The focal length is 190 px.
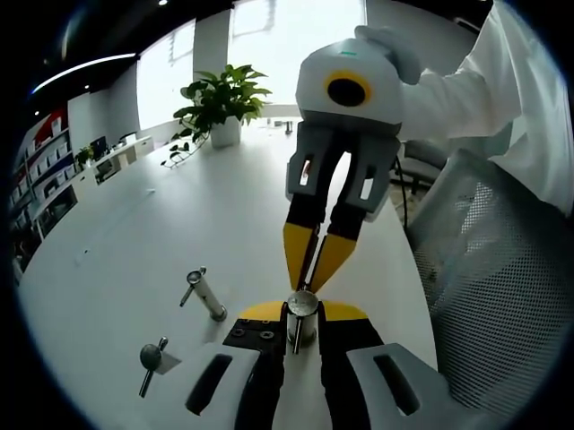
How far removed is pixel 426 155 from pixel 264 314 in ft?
6.986

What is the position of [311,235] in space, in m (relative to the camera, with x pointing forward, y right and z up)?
(0.127, 0.008, -0.011)

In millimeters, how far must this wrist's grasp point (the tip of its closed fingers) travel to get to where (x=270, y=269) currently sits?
104

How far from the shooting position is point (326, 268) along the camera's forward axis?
0.402ft

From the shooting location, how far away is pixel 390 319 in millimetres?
155

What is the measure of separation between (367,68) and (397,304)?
0.210 meters

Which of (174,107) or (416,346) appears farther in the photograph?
(174,107)

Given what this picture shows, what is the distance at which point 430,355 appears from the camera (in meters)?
0.113

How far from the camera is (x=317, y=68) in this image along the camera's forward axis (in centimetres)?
8.4

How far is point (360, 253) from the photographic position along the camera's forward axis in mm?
233

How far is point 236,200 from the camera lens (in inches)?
13.43

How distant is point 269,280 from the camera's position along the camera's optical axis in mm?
199

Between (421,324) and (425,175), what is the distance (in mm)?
1542

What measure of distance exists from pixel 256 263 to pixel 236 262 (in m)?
0.027

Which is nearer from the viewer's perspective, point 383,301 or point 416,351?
point 416,351

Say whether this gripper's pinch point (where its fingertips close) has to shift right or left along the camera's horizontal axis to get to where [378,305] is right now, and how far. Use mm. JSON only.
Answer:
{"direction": "right", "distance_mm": 78}

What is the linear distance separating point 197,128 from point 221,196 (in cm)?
43.1

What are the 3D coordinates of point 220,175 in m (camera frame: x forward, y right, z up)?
(0.448, -0.204, 0.111)

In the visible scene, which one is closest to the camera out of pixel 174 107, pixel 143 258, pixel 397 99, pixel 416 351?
pixel 397 99

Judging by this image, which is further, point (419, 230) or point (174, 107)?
point (174, 107)

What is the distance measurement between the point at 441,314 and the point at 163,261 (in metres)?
0.365

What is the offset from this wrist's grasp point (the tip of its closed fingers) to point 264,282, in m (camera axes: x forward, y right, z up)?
(0.081, -0.042, -0.012)

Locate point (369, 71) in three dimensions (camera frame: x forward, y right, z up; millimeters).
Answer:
(77, 39, 82)

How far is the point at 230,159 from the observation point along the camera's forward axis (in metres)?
0.560

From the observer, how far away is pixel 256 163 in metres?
0.510

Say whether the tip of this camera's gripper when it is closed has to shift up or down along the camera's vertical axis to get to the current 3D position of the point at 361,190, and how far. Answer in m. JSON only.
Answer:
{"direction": "up", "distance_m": 0.078}

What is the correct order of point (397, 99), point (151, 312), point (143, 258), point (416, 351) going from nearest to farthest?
point (397, 99), point (416, 351), point (151, 312), point (143, 258)
